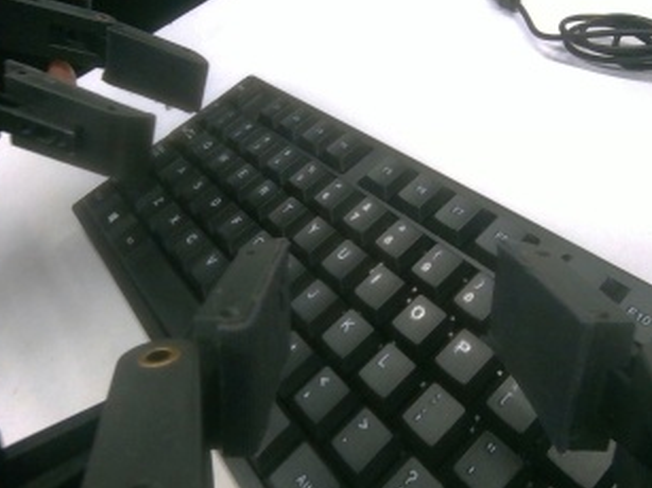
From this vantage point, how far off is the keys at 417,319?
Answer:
14.6 cm
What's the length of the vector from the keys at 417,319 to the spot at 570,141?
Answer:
12.1 cm
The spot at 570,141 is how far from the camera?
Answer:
20.2 cm
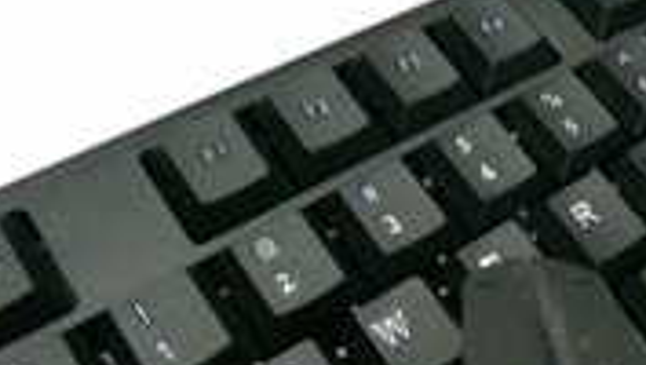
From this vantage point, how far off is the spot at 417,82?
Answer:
13.9 cm
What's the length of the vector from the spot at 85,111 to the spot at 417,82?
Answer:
6.6 cm
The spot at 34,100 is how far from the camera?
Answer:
16.6 cm
